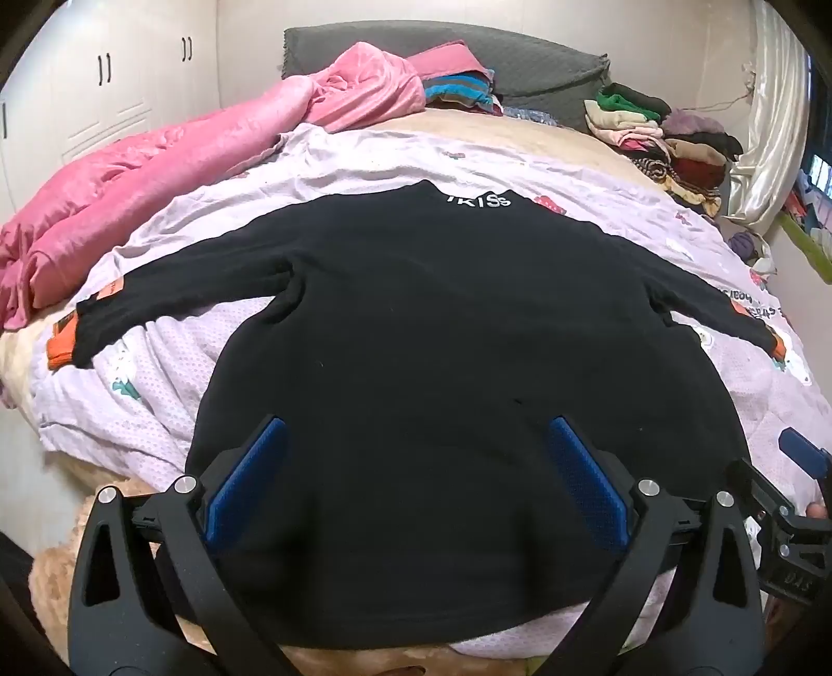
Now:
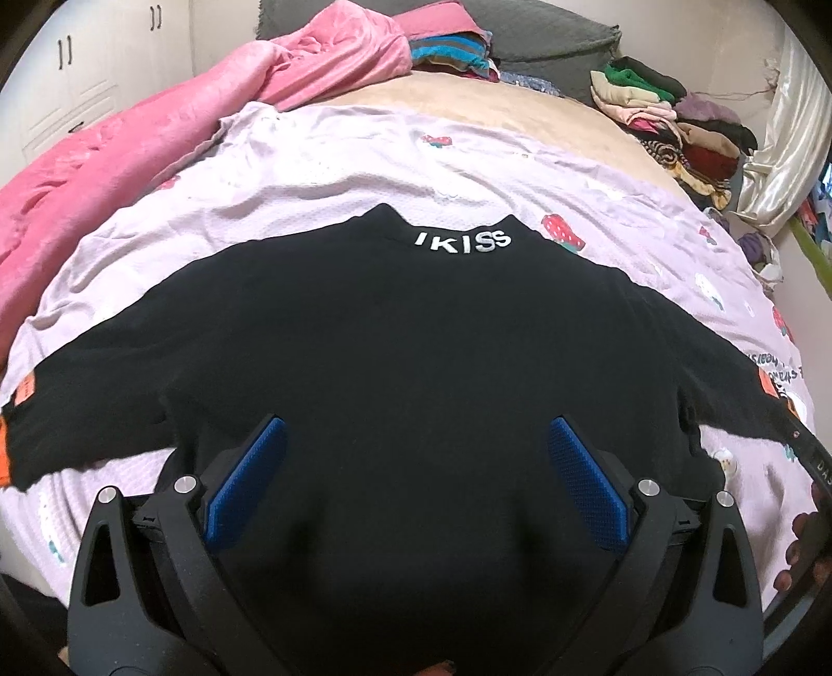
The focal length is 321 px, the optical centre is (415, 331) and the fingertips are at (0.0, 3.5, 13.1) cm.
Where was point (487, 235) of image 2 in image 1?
[494, 197]
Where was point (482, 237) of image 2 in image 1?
[491, 197]
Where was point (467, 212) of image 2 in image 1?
[480, 191]
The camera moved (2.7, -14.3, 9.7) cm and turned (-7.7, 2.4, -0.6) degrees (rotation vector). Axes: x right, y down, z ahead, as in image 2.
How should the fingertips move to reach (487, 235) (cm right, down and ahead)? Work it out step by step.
In image 1: (494, 197)
Lens distortion: too large to triangulate
Estimated depth ≈ 27.2 cm
Right of the camera ≈ 6.4 cm
Down from the camera ≈ -8.6 cm
Offset = (right, down, depth) - fingertips = (6.4, -8.6, 27.2) - (0.0, 3.5, 13.1) = (6.4, -12.1, 14.1) cm
Between the fingers? no
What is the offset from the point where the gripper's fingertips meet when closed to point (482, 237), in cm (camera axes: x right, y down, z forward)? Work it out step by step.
In image 1: (491, 197)
Lens distortion: too large to triangulate
Estimated depth ≈ 27.1 cm
Right of the camera ≈ 5.9 cm
Down from the camera ≈ -8.3 cm
Offset = (right, down, depth) - fingertips = (5.9, -8.3, 27.1) - (0.0, 3.5, 13.1) = (5.9, -11.8, 14.0) cm
Between the fingers? no
